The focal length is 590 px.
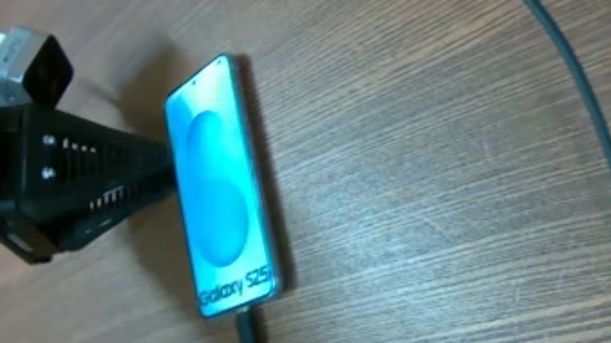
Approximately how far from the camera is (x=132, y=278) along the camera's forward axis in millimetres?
416

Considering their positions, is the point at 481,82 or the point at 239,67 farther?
the point at 239,67

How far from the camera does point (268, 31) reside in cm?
34.3

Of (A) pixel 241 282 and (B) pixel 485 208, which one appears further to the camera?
(A) pixel 241 282

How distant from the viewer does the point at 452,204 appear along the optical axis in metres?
0.252

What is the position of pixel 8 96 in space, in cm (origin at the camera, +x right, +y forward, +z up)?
(-17.5, 38.6, 4.4)

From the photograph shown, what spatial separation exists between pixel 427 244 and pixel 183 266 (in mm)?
180

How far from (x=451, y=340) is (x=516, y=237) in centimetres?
5.5

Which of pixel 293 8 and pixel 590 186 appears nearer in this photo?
pixel 590 186

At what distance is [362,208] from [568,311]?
0.110m

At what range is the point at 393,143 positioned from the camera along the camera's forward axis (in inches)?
10.89

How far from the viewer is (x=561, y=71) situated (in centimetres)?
22.4

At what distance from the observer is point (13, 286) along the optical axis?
0.539 metres

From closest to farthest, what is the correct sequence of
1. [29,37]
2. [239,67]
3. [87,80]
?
[239,67], [29,37], [87,80]

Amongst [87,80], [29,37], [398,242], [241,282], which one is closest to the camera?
[398,242]

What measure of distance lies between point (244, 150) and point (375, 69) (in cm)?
8.9

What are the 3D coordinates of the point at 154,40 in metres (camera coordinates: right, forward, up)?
(-0.098, 0.420, 0.087)

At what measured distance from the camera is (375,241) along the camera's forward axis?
0.279 m

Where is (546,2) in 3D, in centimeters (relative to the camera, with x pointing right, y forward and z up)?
(9.8, 23.1, 6.9)

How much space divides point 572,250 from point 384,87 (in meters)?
0.119

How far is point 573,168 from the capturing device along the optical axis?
21.6 cm

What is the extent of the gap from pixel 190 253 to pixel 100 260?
11.8 cm

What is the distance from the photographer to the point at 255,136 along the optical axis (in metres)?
0.343
